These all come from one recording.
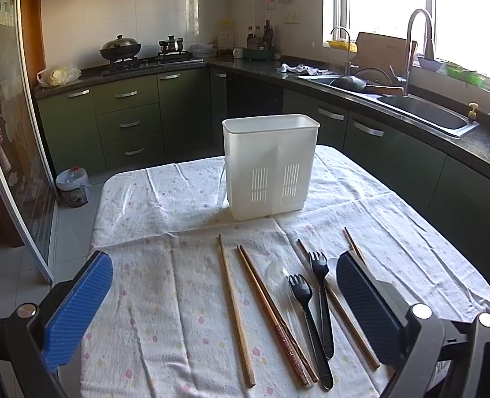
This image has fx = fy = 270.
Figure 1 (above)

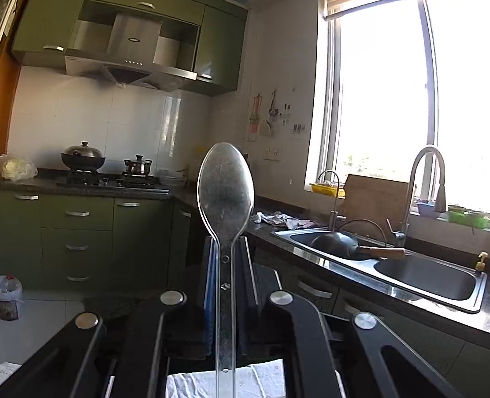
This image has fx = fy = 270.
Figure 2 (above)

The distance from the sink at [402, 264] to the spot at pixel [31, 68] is 2.6 m.
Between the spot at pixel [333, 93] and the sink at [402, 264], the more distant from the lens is the spot at pixel [333, 93].
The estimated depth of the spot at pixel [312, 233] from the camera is 1.2 m.
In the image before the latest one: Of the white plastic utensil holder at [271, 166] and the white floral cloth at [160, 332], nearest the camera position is the white floral cloth.
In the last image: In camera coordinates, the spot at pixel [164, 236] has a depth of 1.8 m.
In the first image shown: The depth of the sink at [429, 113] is 1.0 m.
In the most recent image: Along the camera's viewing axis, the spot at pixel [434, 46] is 1.0 m out.
